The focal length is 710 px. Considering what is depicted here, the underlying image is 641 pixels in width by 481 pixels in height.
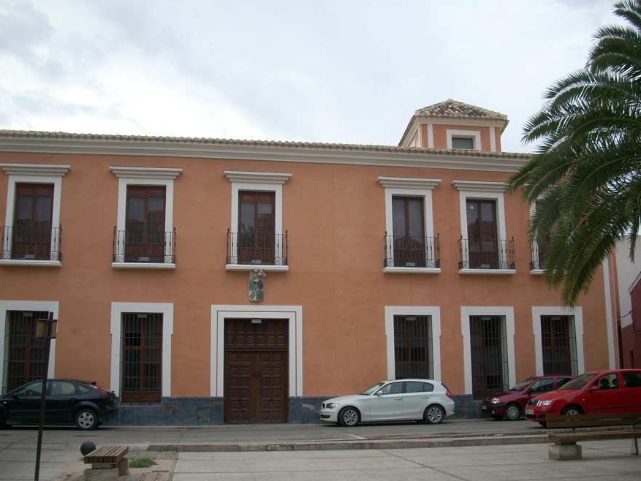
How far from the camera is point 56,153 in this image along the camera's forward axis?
2027 centimetres

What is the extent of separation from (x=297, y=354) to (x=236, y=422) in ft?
8.30

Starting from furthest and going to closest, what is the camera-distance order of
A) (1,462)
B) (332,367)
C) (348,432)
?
(332,367), (348,432), (1,462)

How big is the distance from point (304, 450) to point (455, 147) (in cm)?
1627

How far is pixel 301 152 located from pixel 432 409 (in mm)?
8280

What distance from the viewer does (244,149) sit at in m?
20.9

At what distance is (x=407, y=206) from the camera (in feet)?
72.6

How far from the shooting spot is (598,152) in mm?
11957

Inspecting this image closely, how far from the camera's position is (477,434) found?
608 inches

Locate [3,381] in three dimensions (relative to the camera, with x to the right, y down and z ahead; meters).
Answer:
(-8.51, 3.79, 19.08)

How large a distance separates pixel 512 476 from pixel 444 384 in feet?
35.1

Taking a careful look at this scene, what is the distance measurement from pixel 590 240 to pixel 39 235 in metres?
14.6

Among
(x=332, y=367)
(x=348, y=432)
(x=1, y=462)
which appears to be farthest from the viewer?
(x=332, y=367)

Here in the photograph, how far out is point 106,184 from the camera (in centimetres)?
2037

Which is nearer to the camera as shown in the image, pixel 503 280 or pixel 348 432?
pixel 348 432

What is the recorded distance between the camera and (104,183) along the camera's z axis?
66.8ft

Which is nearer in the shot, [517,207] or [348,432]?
[348,432]

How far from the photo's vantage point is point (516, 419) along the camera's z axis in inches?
789

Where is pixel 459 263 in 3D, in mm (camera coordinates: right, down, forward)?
(4241, 703, 21850)

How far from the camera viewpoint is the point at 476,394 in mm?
21537

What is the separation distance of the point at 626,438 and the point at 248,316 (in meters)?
11.3

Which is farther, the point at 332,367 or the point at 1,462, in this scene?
the point at 332,367

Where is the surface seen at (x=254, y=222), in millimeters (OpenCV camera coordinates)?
(-1937, -527, 21016)
